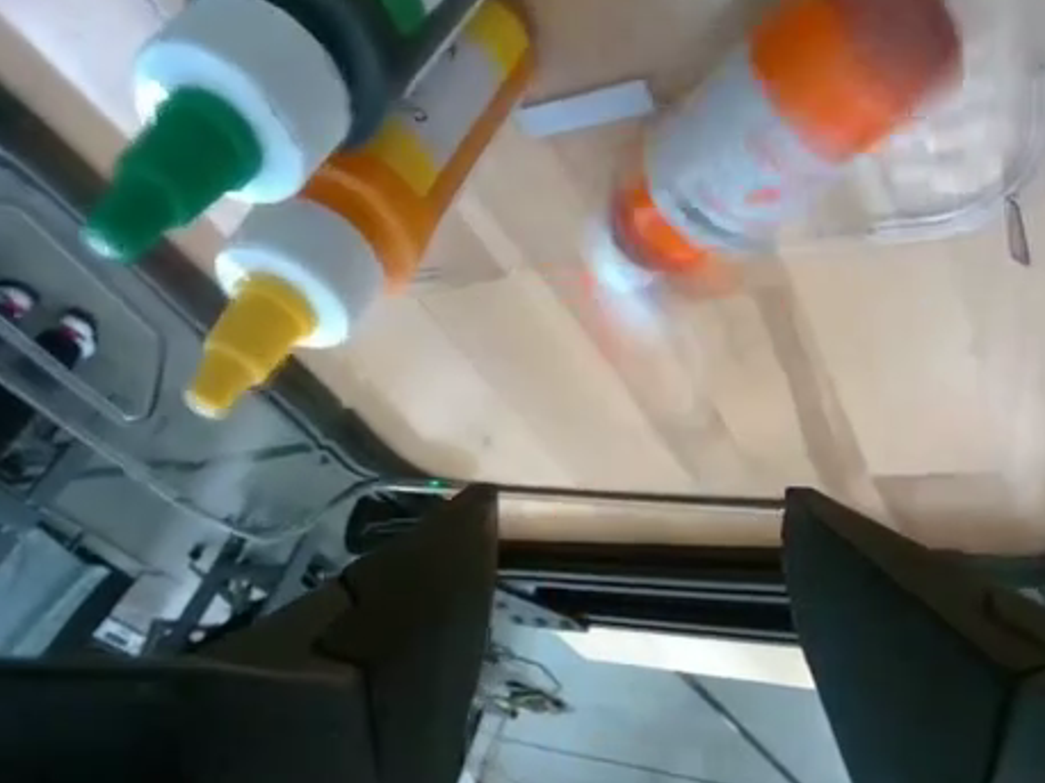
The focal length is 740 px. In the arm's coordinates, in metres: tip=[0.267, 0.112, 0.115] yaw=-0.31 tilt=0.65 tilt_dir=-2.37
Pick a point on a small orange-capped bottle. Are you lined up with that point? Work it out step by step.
Small orange-capped bottle: at (790, 108)
Where the gripper would land if it went straight down: (747, 179)
Gap right in the picture ≈ 0.006 m
Gap up in the picture ≈ 0.019 m
Picture right, in the arm's axes = (cos(yaw), sin(yaw)) = (cos(-0.31), sin(-0.31)) = (0.952, -0.305)
Picture up, in the arm's axes = (-sin(yaw), cos(yaw)) = (0.305, 0.952)
Move = gap right × picture right + gap up × picture up = 0.006 × (0.952, -0.305) + 0.019 × (0.305, 0.952) = (0.012, 0.016) m
Goal = tip + move = (0.267, 0.112) + (0.012, 0.016) = (0.279, 0.128) m
Distance to move = √(0.012² + 0.016²) = 0.02000 m
Lined up (within 0.02 m)? 0.02000 ≥ 0.02, so no
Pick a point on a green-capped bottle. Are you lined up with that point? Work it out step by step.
Green-capped bottle: at (206, 108)
Where the gripper would land if it went straight down: (747, 179)
Gap right in the picture ≈ -0.070 m
Gap up in the picture ≈ 0.043 m
Picture right, in the arm's axes = (cos(yaw), sin(yaw)) = (cos(-0.31), sin(-0.31)) = (0.952, -0.305)
Picture up, in the arm's axes = (-sin(yaw), cos(yaw)) = (0.305, 0.952)
Move = gap right × picture right + gap up × picture up = -0.070 × (0.952, -0.305) + 0.043 × (0.305, 0.952) = (-0.054, 0.062) m
Goal = tip + move = (0.267, 0.112) + (-0.054, 0.062) = (0.213, 0.174) m
Distance to move = √((-0.054)² + 0.062²) = 0.082 m
Lined up (within 0.02 m)? 0.082 ≥ 0.02, so no
